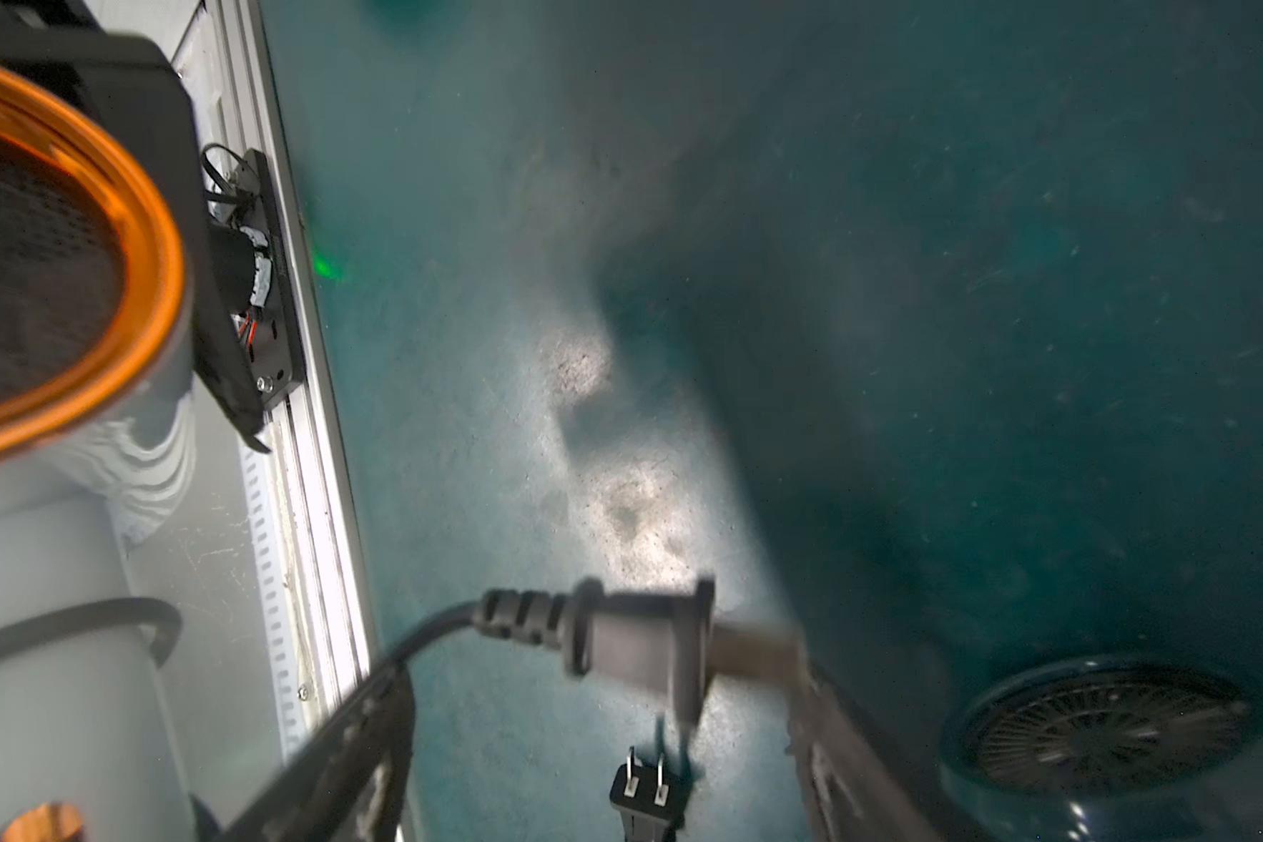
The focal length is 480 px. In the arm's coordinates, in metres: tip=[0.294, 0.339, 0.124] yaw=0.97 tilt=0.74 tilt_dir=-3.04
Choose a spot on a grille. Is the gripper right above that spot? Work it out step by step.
Grille: pixel (26, 287)
Where the gripper would land: (612, 680)
Offset right in the image ≈ -0.080 m
Offset up in the image ≈ 0.071 m
Image right, in the arm's axes = (cos(yaw), sin(yaw)) = (cos(0.97), sin(0.97)) = (0.565, 0.825)
Image up, in the arm's axes = (-sin(yaw), cos(yaw)) = (-0.825, 0.565)
Move = offset right · image right + offset up · image up = -0.080 · (0.565, 0.825) + 0.071 · (-0.825, 0.565) = (-0.104, -0.026) m
Goal = tip + move = (0.294, 0.339) + (-0.104, -0.026) = (0.190, 0.313) m
Distance to move = √((-0.104)² + (-0.026)²) = 0.107 m
Lined up (within 0.02 m)? 0.107 ≥ 0.02, so no
